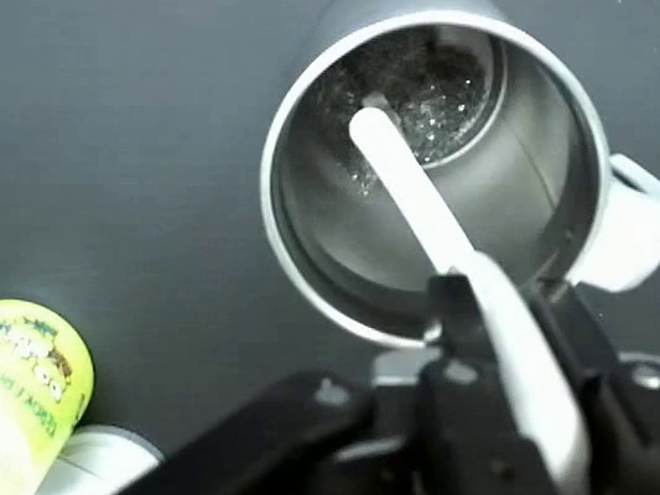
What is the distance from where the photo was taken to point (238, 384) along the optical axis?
49.7 centimetres

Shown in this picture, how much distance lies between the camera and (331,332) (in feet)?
1.588

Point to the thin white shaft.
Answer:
(417, 191)

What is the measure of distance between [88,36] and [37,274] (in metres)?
0.129

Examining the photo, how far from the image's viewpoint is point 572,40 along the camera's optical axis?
430mm

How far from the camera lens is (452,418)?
114 mm

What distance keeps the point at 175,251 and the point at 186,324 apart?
41 millimetres

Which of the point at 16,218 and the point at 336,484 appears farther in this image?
the point at 16,218

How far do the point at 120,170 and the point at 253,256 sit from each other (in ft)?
0.264

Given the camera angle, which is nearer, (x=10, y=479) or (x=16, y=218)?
(x=10, y=479)

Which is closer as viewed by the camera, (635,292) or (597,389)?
(597,389)

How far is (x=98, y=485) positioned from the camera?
19.63 inches

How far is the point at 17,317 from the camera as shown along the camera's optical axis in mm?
471

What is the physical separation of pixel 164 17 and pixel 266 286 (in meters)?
0.145

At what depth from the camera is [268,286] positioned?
47.8 centimetres

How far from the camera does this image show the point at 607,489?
0.126 metres

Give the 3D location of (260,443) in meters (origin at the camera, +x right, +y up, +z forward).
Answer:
(-0.008, -0.024, 0.110)

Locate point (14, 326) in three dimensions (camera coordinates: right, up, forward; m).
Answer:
(-0.159, -0.040, 0.461)
